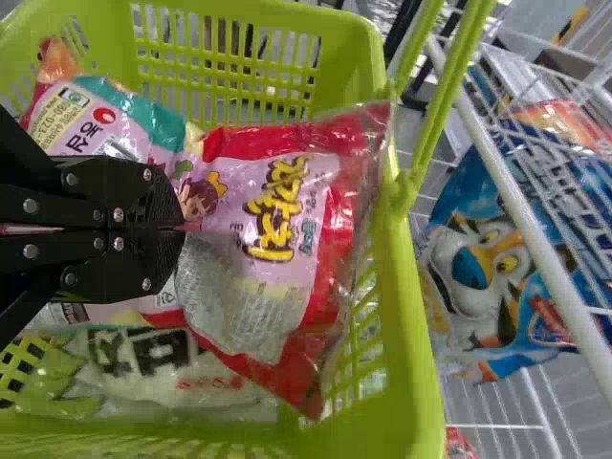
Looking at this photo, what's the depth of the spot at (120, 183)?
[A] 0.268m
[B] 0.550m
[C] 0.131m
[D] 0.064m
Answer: C
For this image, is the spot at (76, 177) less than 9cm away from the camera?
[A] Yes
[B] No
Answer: B
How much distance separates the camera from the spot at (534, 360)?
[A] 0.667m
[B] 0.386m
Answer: B
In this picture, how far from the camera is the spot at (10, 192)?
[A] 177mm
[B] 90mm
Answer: B
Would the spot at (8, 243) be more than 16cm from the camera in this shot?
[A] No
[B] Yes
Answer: A
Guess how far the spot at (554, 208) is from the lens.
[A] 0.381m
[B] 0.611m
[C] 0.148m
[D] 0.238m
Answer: A
